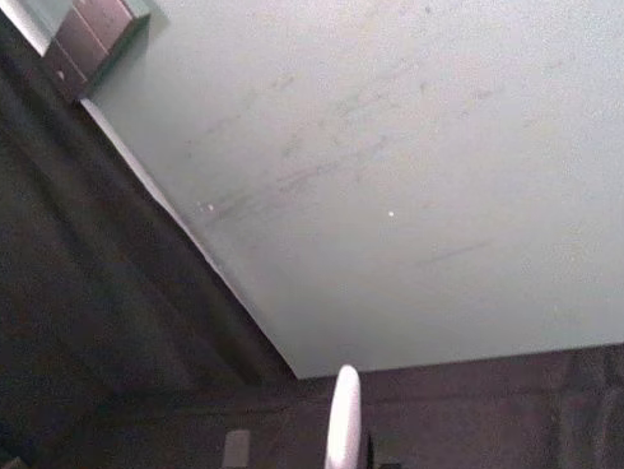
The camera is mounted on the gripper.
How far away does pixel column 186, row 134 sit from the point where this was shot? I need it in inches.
33.6
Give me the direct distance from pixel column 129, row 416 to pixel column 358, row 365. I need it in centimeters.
43.0
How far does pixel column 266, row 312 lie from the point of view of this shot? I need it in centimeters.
101.4
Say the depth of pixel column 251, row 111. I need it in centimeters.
76.7
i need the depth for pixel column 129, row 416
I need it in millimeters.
768
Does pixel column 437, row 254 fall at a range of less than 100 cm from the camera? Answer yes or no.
Yes
